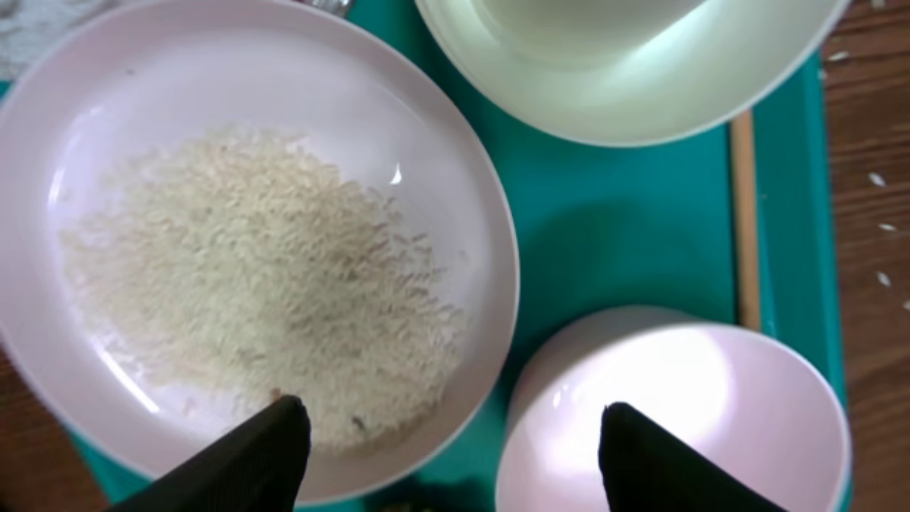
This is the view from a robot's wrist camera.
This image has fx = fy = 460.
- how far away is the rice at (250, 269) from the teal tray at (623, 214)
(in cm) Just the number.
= 14.2
